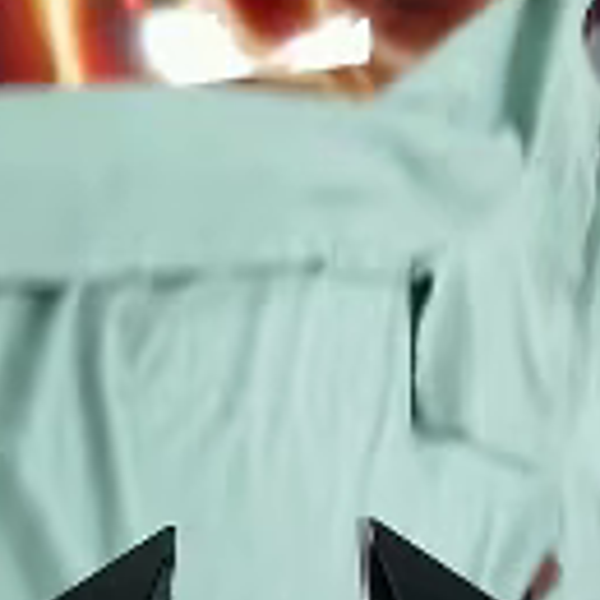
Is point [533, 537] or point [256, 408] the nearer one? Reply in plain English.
Point [256, 408], it seems.
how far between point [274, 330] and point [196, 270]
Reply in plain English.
Best guess: 5.7 centimeters.
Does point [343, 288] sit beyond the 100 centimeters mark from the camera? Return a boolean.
false
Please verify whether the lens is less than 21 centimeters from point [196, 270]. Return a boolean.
false
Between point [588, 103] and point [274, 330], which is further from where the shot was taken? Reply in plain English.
It would be point [588, 103].
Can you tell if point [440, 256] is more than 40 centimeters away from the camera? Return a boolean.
true
